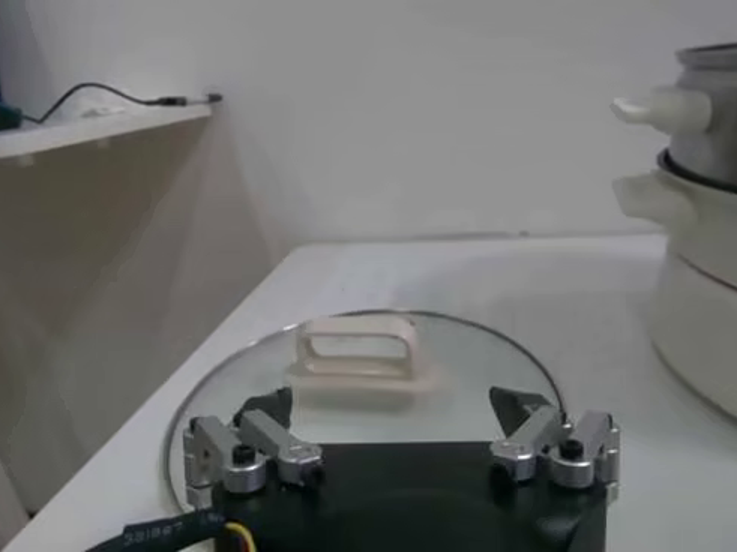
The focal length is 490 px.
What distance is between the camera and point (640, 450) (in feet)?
0.97

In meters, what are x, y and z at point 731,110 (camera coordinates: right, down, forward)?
(0.198, -0.090, 0.267)

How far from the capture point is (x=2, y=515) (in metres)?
0.99

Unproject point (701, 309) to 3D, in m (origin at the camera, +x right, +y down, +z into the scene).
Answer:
(0.212, 0.021, 0.311)

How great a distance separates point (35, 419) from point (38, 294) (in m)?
0.31

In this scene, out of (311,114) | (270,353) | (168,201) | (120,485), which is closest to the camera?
(120,485)

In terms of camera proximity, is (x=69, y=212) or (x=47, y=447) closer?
(x=69, y=212)

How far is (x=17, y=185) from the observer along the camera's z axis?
794 mm

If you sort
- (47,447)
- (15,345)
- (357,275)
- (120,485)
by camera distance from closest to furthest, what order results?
(120,485)
(357,275)
(15,345)
(47,447)

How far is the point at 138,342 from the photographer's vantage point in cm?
86.9

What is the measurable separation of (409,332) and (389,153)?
38.9 centimetres

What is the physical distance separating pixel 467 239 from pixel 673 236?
1.164ft

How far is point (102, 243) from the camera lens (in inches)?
31.60

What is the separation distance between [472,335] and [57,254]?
74.0 centimetres

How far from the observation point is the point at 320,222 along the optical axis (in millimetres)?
718

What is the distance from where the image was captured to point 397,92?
630 mm

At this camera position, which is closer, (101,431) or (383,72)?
(383,72)

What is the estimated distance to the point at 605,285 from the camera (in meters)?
0.51

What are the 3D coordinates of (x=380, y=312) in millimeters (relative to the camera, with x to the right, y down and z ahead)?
(12, 37, 495)

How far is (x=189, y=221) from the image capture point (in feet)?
2.48

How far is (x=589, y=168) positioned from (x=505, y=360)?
0.35 metres

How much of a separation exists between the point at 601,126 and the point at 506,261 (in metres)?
0.20

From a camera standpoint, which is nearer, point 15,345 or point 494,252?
point 494,252
